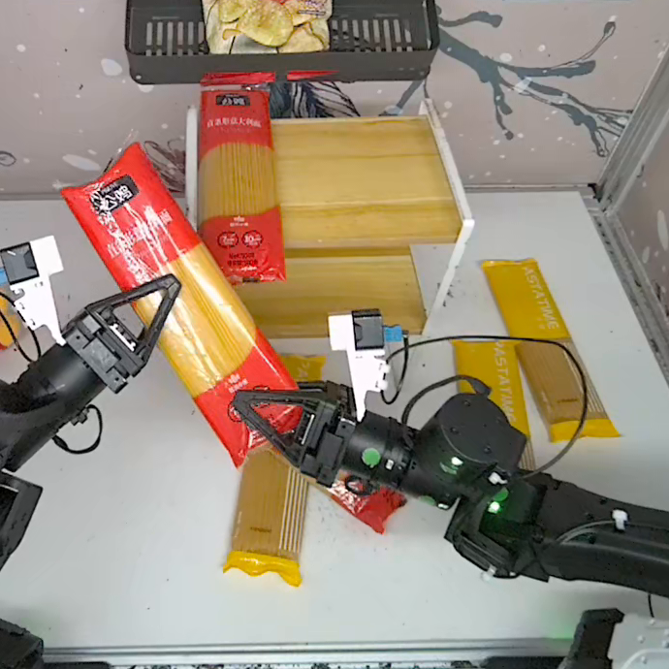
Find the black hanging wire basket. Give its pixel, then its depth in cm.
(385, 29), 95.9 cm
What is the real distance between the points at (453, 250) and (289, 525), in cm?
38.3
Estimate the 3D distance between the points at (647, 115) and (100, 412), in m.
1.00
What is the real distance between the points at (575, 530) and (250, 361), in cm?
28.3
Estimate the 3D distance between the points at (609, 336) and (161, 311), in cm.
76.7
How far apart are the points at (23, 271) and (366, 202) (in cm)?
37.2
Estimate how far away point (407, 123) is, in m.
0.85
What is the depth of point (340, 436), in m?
0.57
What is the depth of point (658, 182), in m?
1.21
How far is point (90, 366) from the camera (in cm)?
55.4
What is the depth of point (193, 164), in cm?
77.2
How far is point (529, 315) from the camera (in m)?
1.06
